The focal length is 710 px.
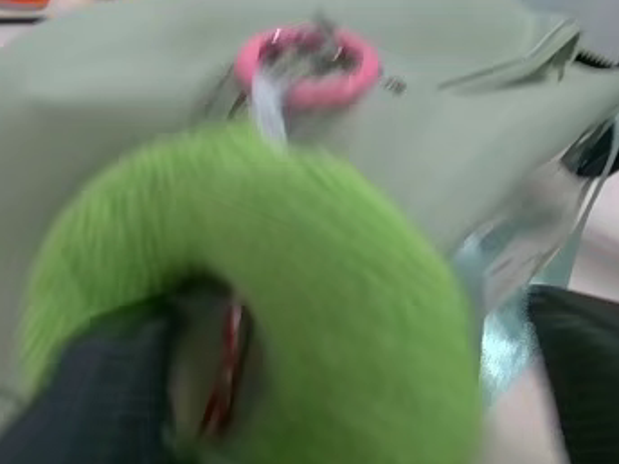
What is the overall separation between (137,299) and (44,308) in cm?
1.5

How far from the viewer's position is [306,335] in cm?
8.2

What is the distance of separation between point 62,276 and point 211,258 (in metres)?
0.022

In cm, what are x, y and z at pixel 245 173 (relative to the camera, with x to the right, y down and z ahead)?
(-0.8, -0.7, 8.9)

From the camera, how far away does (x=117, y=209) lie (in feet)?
0.308

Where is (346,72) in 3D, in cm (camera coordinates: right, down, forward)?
(0.6, -2.8, 12.7)

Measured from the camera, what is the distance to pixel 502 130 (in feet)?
0.459

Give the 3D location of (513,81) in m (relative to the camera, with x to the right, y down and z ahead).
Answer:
(0.045, -0.033, 0.160)

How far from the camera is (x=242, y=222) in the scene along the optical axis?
86 millimetres

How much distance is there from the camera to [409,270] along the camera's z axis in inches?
3.26

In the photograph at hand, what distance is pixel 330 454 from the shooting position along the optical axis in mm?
81

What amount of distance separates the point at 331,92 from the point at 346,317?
53 millimetres

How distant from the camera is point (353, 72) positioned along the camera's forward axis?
0.417 ft

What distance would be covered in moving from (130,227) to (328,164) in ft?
0.089

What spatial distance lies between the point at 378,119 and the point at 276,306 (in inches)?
2.11

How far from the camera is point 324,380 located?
0.082 meters

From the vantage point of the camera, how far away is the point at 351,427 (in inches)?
3.15
